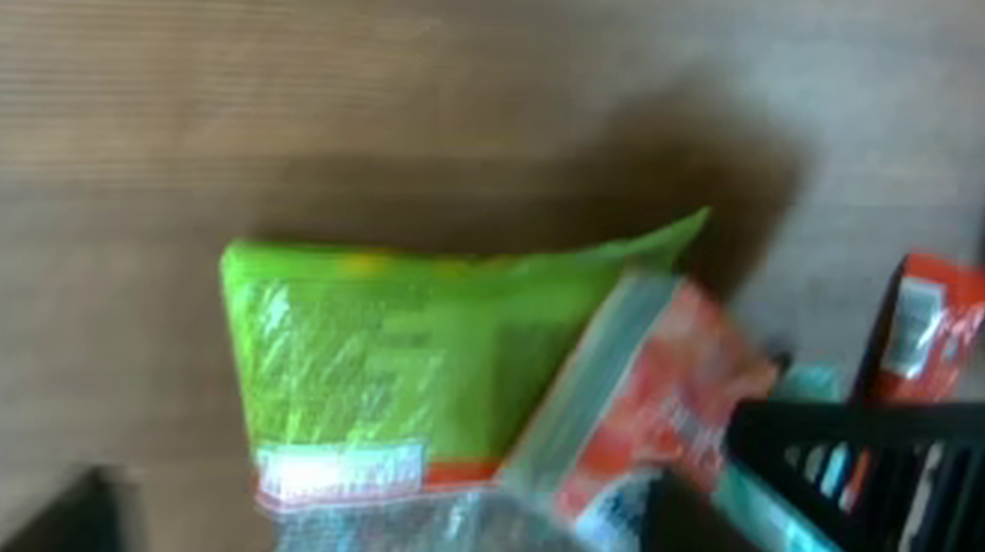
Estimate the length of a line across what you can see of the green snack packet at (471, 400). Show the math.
Real size ≈ 6.3 cm
Opposite edges: (463, 258), (477, 481)
Size in pixels = √((477 - 463)² + (481 - 258)²) = 223 px
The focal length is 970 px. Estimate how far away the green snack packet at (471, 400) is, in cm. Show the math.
Depth = focal length × real size / size in pixels = 970 × 6.3 / 223 = 27.4 cm
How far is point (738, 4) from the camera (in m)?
0.30
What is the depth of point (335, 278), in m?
0.25
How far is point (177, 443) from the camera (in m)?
0.28
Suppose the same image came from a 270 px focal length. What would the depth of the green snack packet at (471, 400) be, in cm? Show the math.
Depth = focal length × real size / size in pixels = 270 × 6.3 / 223 = 7.6 cm
